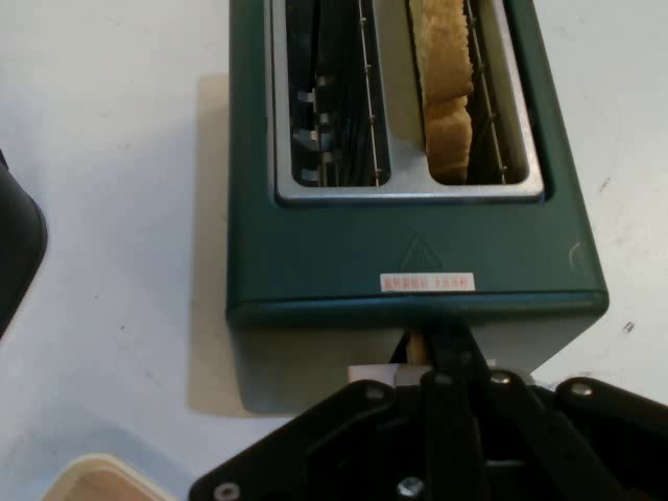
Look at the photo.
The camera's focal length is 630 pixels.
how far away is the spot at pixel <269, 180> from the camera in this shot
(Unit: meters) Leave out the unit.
0.215
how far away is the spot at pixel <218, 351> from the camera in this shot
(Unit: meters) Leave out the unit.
0.352
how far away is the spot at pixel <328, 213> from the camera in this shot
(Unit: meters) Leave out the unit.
0.210
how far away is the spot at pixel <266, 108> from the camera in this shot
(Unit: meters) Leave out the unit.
0.229
